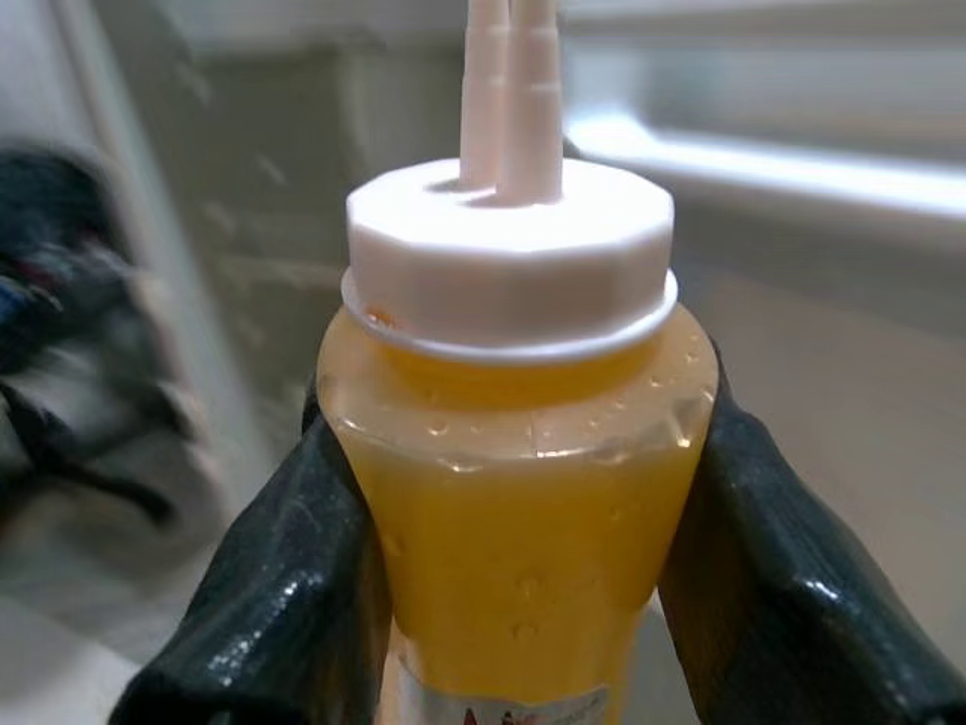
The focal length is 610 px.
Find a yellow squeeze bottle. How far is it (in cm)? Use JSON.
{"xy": [518, 373], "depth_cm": 5.8}
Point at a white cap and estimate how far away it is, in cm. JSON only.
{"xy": [507, 252], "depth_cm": 5.4}
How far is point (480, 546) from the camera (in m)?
0.062
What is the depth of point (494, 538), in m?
0.061
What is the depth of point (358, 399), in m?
0.064
